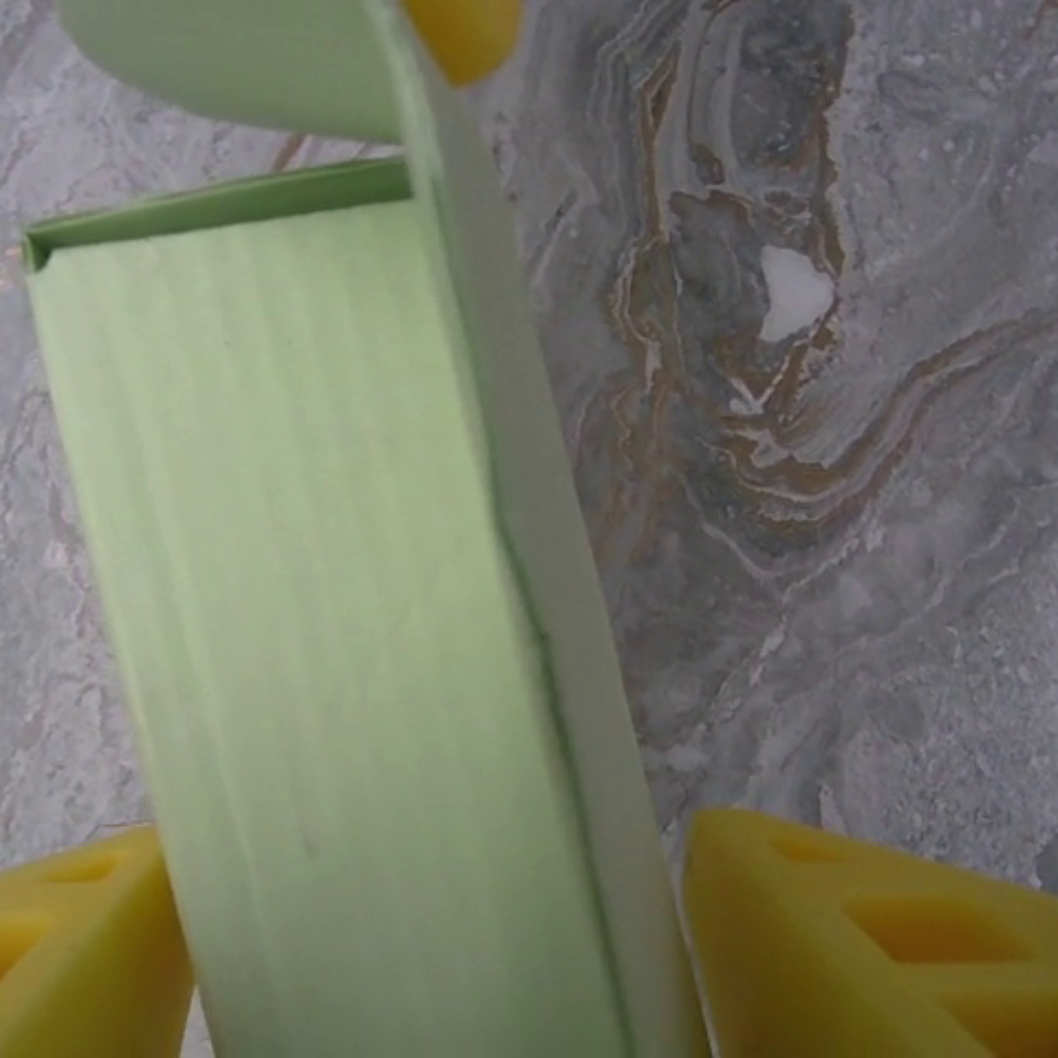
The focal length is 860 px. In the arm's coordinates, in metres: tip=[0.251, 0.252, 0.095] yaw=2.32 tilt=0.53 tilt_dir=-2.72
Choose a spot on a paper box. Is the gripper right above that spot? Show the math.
Paper box: pixel (320, 640)
Going straight down, the gripper lands at: (442, 855)
Offset right in the image ≈ -0.014 m
Offset up in the image ≈ 0.026 m
Image right, in the arm's axes = (cos(yaw), sin(yaw)) = (cos(2.32), sin(2.32)) = (-0.681, 0.732)
Image up, in the arm's axes = (-sin(yaw), cos(yaw)) = (-0.732, -0.681)
Move = offset right × image right + offset up × image up = -0.014 × (-0.681, 0.732) + 0.026 × (-0.732, -0.681) = (-0.009, -0.028) m
Target = tip + move = (0.251, 0.252) + (-0.009, -0.028) = (0.242, 0.224) m
Length of the move = √((-0.009)² + (-0.028)²) = 0.029 m
Lined up (within 0.02 m)? 0.029 ≥ 0.02, so no
